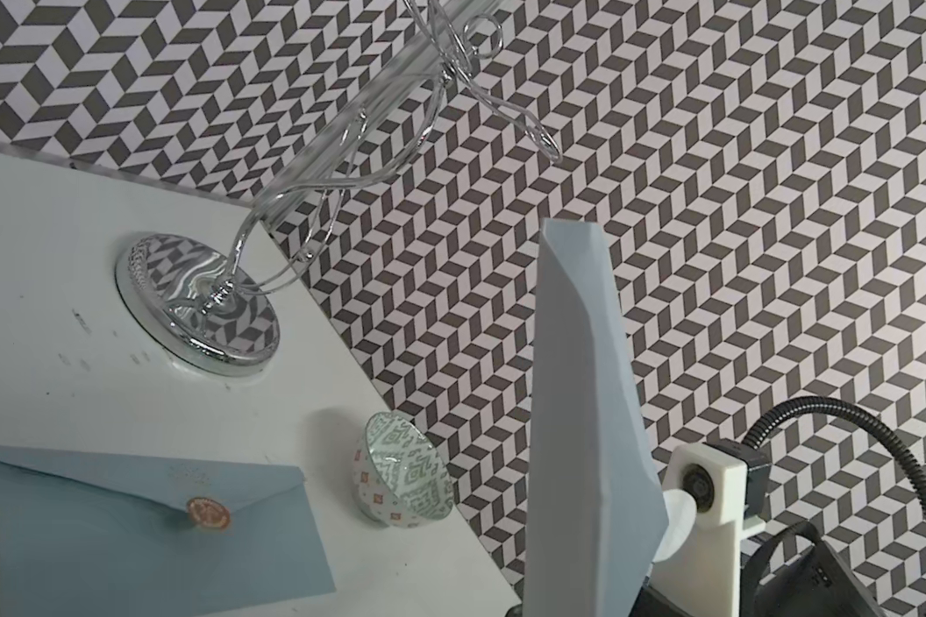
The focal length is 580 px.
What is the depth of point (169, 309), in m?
0.50
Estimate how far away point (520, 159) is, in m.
0.77
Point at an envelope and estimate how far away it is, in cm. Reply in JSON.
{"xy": [106, 556], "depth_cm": 35.6}
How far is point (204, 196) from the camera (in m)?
0.70
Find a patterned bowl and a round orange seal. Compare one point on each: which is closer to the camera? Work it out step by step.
Patterned bowl: at (404, 484), depth ≈ 59.8 cm
Round orange seal: at (211, 517), depth ≈ 42.6 cm
Comparison: 42.6 < 59.8
Closer to the camera: round orange seal
